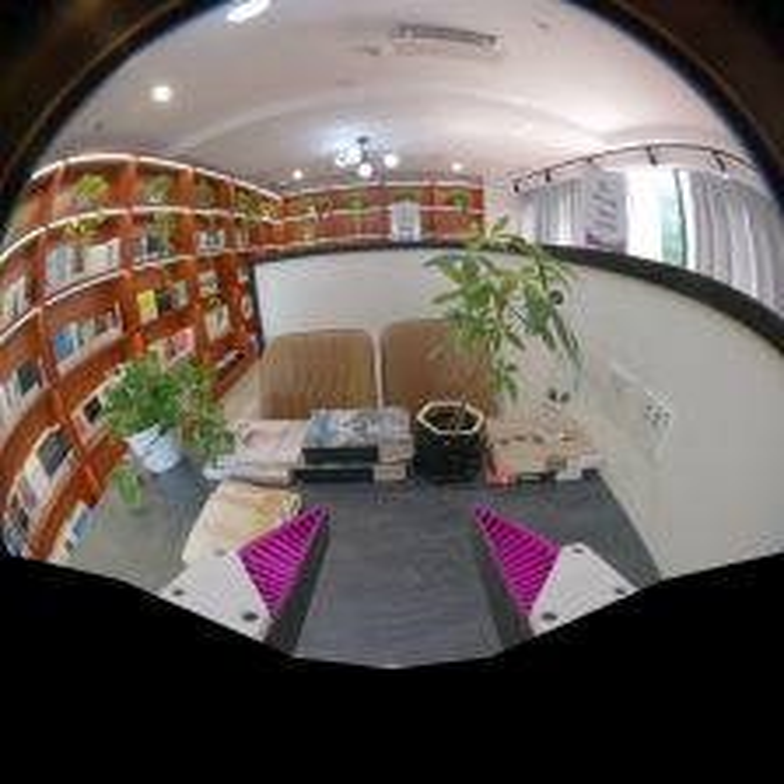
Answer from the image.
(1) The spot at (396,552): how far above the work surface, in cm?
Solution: 0.0 cm
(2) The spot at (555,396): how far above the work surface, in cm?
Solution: 15.4 cm
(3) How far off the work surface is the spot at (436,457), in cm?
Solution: 6.3 cm
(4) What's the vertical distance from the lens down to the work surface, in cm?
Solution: 42.1 cm
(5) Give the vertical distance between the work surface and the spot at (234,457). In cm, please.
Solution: 4.7 cm
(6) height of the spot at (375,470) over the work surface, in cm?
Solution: 2.8 cm
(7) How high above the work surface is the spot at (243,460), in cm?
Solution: 4.6 cm
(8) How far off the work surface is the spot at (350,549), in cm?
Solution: 0.0 cm
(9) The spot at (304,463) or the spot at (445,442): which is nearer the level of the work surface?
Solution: the spot at (304,463)
